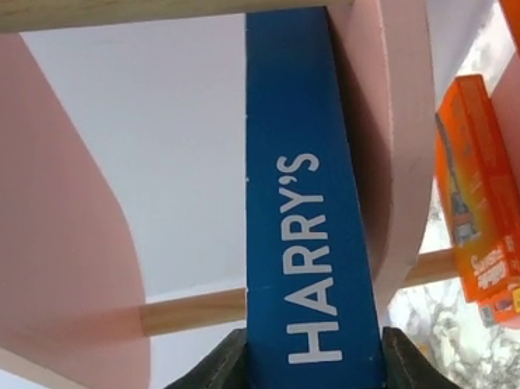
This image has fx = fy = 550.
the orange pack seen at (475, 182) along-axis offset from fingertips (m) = 0.259
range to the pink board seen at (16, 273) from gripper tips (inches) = 6.5
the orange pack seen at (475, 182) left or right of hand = right
